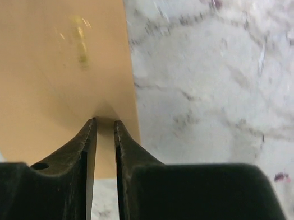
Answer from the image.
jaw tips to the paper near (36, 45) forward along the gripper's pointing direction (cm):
2.3
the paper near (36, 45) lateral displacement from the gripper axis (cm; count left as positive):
+4.0
